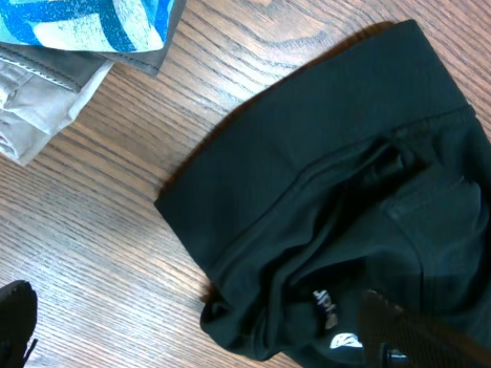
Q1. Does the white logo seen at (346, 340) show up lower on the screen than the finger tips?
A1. yes

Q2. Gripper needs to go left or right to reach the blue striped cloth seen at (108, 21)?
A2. left

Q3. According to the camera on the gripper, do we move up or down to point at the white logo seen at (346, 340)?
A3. down

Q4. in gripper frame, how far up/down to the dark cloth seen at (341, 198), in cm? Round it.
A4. down: 3

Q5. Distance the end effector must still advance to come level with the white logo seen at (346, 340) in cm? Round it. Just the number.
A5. 7

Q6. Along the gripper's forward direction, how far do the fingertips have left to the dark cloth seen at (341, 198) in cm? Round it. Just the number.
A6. 12

